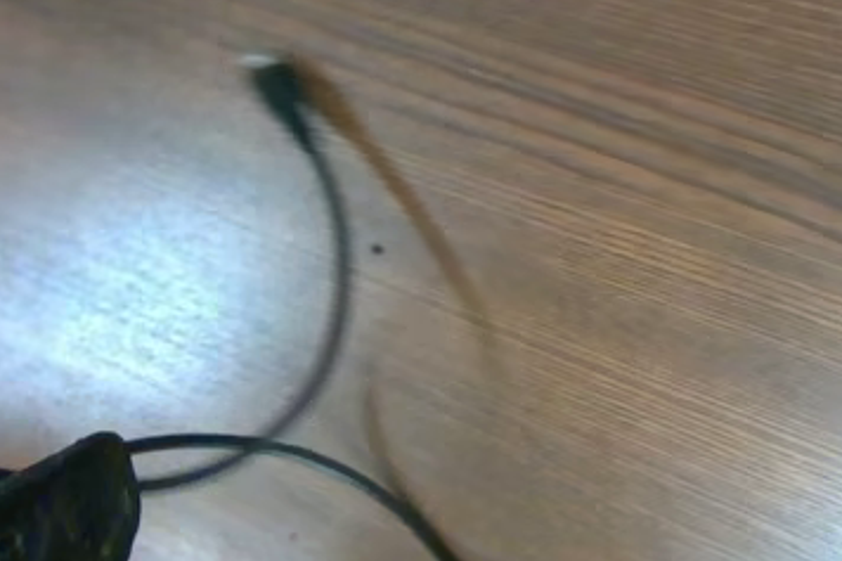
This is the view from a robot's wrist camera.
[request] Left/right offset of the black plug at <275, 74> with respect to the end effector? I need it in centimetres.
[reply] left by 9.9 centimetres
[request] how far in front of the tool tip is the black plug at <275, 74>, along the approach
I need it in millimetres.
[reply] 235 millimetres
